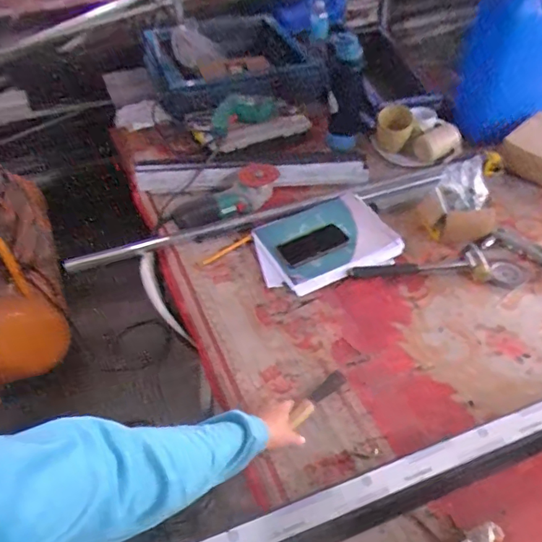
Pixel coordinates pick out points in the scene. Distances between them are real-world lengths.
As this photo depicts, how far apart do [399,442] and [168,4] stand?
237.1 cm

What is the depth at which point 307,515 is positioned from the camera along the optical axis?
611 mm

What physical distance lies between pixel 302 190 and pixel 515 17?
2.200 ft

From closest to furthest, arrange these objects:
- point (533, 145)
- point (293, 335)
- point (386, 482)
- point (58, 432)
1. point (58, 432)
2. point (386, 482)
3. point (293, 335)
4. point (533, 145)

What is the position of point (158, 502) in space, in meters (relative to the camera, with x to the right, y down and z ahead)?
(-0.111, 0.228, 0.449)

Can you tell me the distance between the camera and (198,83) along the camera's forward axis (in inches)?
58.43

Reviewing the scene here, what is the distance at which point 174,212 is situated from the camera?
1239mm

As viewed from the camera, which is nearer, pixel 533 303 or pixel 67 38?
pixel 533 303

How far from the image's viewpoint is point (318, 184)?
1.22 m

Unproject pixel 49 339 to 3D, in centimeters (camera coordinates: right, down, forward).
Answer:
(-72.1, 22.8, 154.9)

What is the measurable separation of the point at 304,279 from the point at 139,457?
0.62m

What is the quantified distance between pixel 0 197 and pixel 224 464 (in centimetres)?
150.2

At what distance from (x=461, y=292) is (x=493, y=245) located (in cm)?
16.3

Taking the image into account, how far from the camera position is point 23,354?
4.979ft

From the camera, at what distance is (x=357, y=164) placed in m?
1.22

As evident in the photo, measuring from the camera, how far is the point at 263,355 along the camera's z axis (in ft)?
2.93

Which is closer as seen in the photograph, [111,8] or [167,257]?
[167,257]

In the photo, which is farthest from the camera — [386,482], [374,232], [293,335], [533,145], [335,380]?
[533,145]

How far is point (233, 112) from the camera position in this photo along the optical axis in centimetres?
151.2

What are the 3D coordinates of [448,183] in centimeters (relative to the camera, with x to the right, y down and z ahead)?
(41.4, -20.0, 110.6)

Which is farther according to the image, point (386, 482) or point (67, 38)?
point (67, 38)

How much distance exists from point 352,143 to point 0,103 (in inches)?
44.49

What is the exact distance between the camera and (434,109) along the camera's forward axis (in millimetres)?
1312
